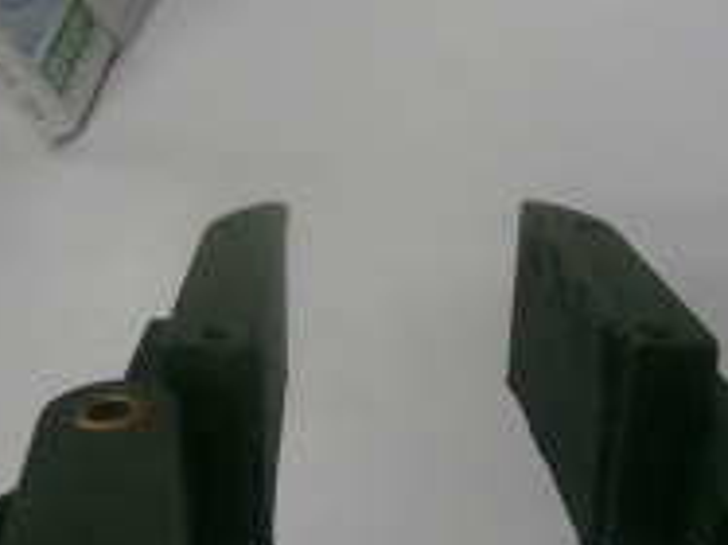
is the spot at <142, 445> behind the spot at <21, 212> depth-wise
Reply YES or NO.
NO

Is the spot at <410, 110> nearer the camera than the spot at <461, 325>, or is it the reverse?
the spot at <461, 325>

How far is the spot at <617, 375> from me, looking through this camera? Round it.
8 centimetres

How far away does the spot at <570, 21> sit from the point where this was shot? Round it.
25 centimetres

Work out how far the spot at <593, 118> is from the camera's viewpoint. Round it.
22 centimetres

